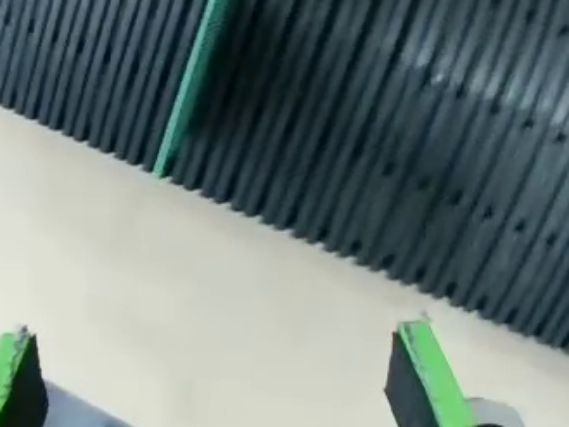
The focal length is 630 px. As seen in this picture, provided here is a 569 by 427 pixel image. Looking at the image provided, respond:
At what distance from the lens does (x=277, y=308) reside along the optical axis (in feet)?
1.05

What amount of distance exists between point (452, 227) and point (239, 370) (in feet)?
0.47

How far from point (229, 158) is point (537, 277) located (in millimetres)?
153

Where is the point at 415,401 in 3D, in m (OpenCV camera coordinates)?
(0.027, 0.038, 0.122)

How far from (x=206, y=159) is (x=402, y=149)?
91 millimetres

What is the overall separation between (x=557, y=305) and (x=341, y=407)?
0.13m

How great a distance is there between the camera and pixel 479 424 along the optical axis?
0.10 m

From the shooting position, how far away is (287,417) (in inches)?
13.33

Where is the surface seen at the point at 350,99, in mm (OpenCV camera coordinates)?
(29, -49, 269)

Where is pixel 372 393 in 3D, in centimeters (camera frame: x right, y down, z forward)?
(4.7, 9.4, 31.8)

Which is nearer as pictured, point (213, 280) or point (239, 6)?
point (239, 6)

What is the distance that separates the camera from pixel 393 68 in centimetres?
26.4

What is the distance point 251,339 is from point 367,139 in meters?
0.13

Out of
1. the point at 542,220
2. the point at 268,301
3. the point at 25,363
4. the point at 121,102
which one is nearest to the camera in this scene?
the point at 25,363

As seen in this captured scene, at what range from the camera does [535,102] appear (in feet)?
0.83

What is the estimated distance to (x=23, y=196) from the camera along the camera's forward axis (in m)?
0.34

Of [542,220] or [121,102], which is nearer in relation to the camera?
[542,220]

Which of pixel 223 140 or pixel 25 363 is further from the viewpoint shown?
pixel 223 140

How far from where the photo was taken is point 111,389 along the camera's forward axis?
367 millimetres

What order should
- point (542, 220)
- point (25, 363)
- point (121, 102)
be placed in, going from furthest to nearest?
1. point (121, 102)
2. point (542, 220)
3. point (25, 363)

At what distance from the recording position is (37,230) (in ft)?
1.13

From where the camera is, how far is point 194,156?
0.958ft

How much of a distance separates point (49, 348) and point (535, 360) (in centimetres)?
28.3
